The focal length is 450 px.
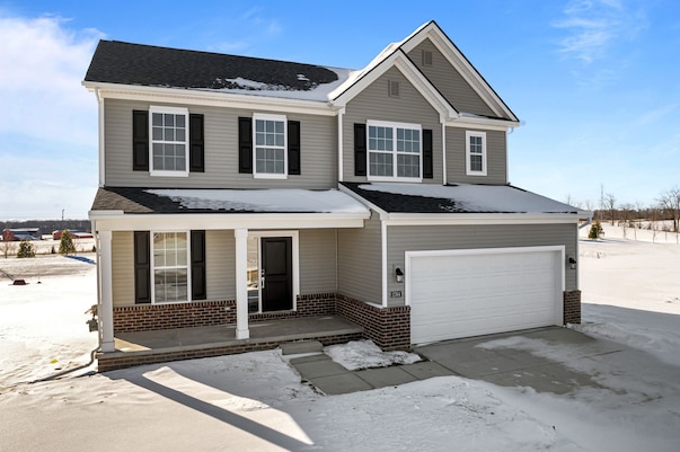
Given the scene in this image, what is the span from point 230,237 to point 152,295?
2.37 m

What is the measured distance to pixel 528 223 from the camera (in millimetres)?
11867

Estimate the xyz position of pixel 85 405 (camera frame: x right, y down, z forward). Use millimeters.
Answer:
(-3975, 2795, 6871)

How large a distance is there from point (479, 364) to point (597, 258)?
27640 mm

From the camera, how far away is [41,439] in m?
5.72

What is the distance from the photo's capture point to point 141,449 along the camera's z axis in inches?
216

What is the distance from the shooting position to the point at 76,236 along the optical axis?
58.8 metres

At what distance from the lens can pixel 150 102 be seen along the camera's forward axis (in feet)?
35.9

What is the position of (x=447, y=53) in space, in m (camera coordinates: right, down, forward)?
(3.43, -5.54, 14.45)

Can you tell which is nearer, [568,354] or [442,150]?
[568,354]

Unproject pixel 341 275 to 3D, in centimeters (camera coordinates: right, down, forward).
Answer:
(3, 137, 1230)

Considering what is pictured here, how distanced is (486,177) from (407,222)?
5.66 meters

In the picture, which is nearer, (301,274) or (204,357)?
(204,357)

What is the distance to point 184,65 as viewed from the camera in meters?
12.7

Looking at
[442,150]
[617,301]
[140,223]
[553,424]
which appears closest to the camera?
[553,424]

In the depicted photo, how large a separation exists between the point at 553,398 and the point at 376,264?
4.48 metres

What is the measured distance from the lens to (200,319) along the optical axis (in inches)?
444

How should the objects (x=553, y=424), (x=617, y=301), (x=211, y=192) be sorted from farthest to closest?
1. (x=617, y=301)
2. (x=211, y=192)
3. (x=553, y=424)

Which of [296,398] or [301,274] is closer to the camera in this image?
[296,398]

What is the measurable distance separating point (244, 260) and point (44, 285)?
16.5 m

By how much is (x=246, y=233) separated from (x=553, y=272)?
27.5 feet

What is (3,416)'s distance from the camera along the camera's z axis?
641cm

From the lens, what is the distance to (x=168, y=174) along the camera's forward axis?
11121 millimetres
